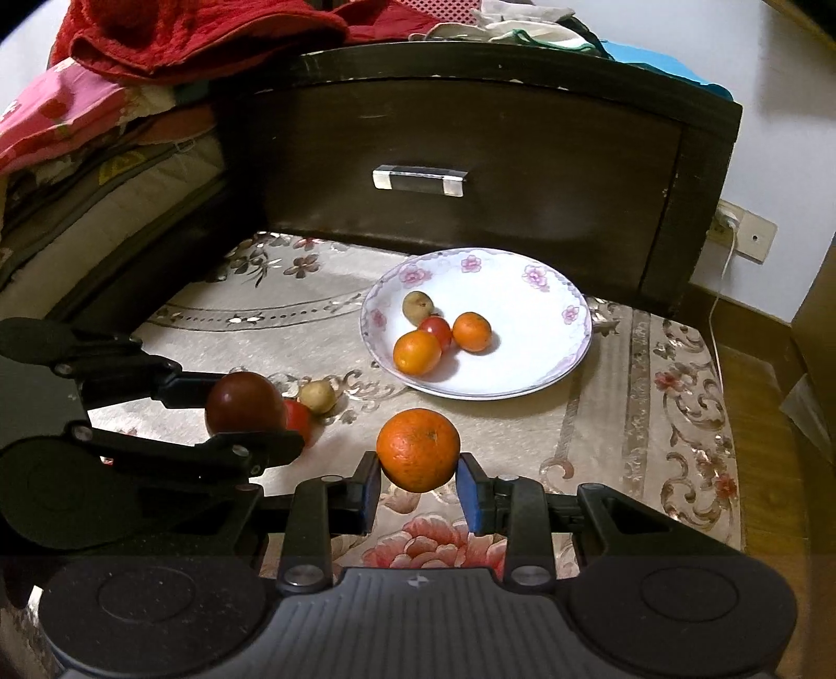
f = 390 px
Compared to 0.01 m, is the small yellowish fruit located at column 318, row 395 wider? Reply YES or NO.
YES
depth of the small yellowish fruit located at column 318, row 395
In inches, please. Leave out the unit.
10.2
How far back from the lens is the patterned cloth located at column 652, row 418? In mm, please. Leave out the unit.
249
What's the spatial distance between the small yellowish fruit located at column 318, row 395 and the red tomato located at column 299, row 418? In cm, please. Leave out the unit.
2.2
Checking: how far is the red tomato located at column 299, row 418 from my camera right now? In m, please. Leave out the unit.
0.248
